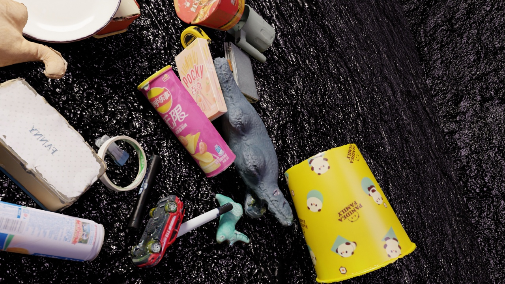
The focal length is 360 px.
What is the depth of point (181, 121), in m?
0.636
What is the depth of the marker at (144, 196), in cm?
58.7
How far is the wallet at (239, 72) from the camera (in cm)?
87.2
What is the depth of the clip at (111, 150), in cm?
57.0
